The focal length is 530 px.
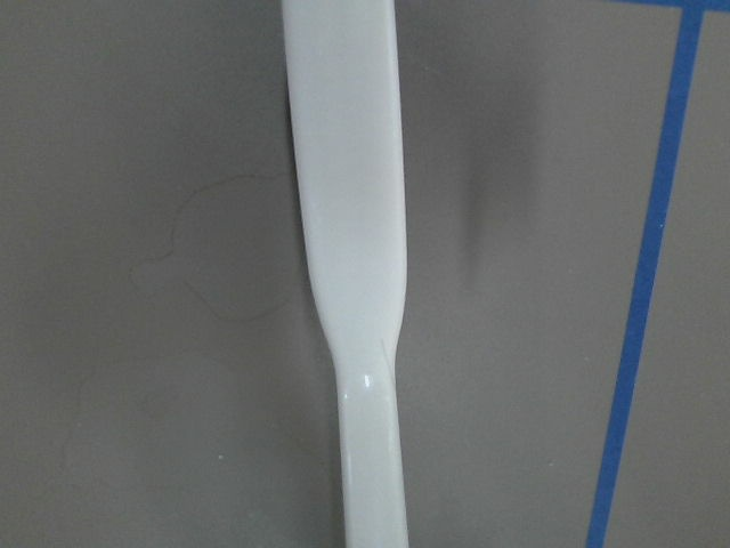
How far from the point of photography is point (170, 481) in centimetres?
27.4

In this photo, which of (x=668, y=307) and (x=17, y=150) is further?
(x=668, y=307)

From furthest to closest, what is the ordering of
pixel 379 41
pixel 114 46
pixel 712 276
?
pixel 712 276
pixel 114 46
pixel 379 41

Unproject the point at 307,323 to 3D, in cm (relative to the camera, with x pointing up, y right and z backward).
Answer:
(-2.5, -2.9, -26.0)

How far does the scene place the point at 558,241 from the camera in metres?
0.257

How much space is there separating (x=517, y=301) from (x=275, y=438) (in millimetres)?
141

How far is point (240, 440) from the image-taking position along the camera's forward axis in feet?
0.889

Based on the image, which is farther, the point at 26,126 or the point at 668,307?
the point at 668,307

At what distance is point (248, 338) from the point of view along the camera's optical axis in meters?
0.260

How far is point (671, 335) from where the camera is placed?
0.270 m

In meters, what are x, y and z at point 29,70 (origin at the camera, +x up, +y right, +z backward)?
(0.088, -0.147, -0.229)

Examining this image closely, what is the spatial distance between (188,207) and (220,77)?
0.197 ft

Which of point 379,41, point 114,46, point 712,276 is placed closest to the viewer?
point 379,41

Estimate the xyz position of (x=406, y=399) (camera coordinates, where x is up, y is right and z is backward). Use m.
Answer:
(-0.065, 0.021, -0.271)

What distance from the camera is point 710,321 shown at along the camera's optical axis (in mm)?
270

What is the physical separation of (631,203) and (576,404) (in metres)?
0.106

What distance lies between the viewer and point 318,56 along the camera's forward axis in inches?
7.53

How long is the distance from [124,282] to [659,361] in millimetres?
271

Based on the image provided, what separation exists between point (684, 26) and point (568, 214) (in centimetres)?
9.8

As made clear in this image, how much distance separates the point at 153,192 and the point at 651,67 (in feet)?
0.776

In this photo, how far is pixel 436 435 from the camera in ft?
0.905

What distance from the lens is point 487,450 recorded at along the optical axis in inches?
10.98

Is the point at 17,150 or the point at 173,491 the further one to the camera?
the point at 173,491
